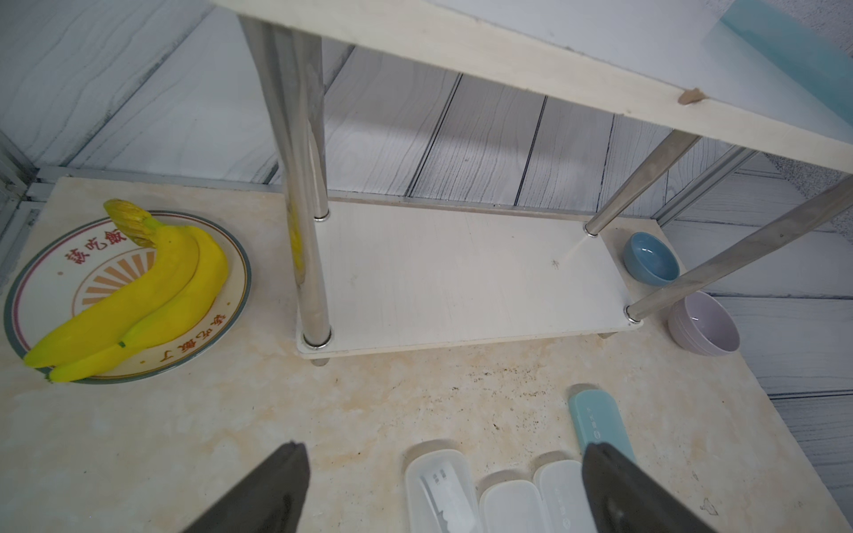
Which gripper side, left or right, should face the banana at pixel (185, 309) for a sideways push, as the camera sees it? Left.
If the camera were rotated 180 degrees about its viewing axis, would the banana appear to the right of the gripper? Yes.
